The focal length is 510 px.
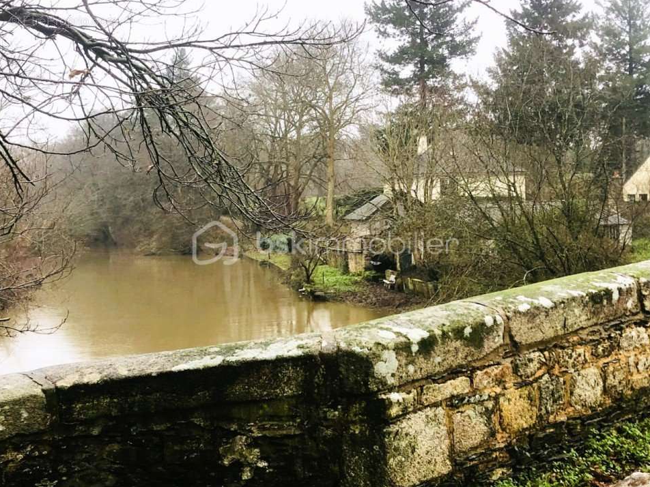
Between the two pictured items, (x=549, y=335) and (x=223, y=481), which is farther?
(x=549, y=335)

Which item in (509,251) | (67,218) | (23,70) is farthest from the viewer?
(67,218)

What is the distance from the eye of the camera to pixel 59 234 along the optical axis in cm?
1272

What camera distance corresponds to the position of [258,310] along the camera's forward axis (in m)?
16.5

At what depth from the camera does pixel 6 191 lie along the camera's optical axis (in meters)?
8.12

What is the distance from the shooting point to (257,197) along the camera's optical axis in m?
4.30

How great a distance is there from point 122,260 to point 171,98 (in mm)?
27787

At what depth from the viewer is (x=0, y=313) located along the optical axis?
1265cm

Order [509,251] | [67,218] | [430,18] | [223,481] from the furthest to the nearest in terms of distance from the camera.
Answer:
[430,18], [67,218], [509,251], [223,481]

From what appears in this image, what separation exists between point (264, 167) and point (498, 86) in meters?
13.6

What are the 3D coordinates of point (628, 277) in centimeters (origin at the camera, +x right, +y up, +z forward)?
(146, -17, 248)

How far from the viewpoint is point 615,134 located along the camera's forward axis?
21743 millimetres

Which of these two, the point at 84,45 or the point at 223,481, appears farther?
the point at 84,45

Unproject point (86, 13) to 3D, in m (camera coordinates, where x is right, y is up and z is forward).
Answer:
(-1.67, 1.61, 3.60)

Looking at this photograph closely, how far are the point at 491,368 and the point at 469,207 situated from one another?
946 centimetres

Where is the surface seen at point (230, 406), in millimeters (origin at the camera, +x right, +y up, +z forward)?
(-313, -541, 1704)

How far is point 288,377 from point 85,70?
2.52 meters

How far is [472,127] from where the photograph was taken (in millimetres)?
12218

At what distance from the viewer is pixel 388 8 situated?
23.3m

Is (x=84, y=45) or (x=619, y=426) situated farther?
(x=84, y=45)

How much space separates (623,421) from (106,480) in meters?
2.17

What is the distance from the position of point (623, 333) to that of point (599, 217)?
7531mm

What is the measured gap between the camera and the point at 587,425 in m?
2.24
